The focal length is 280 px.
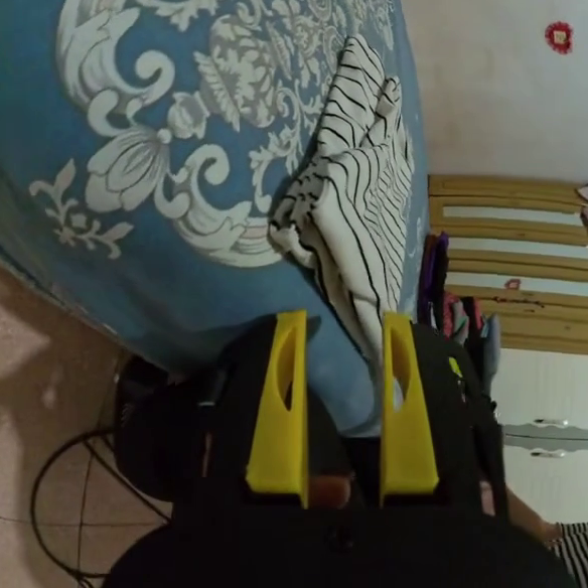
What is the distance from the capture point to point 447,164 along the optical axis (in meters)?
2.960

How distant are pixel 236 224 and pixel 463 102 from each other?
10.652 feet

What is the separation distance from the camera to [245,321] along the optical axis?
23.1 cm

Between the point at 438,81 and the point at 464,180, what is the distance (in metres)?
1.288

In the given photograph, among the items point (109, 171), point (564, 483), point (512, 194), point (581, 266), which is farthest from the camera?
point (512, 194)

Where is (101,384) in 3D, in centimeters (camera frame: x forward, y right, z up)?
(68.9, -55.7, -23.4)

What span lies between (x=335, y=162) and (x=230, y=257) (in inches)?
4.41

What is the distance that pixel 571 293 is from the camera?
1804mm

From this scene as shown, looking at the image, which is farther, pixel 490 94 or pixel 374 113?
pixel 490 94

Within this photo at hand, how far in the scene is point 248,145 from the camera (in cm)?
18.0

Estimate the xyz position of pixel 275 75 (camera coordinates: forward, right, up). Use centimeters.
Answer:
(20.6, -2.3, 18.7)

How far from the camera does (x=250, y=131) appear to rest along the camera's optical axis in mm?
181

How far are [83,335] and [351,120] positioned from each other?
78.1 cm

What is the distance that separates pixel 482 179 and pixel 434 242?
2426 mm

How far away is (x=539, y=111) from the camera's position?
182.2cm

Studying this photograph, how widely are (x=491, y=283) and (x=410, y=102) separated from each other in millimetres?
2103

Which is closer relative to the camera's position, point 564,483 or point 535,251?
point 564,483

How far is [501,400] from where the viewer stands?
1.617m

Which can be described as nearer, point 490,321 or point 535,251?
point 490,321

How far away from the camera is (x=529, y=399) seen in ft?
5.042

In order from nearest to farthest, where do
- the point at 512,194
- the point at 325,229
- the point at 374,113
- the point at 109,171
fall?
the point at 109,171 < the point at 325,229 < the point at 374,113 < the point at 512,194

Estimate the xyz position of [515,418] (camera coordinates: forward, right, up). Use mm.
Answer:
(1524, 1595, -884)

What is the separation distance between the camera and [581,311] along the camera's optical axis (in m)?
1.683
